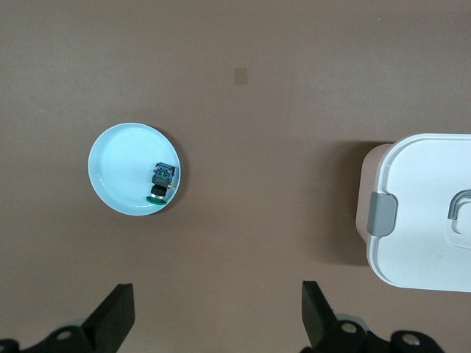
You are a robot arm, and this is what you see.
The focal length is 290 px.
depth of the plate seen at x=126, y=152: 57.0 centimeters
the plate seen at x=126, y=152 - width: 18.4 centimeters
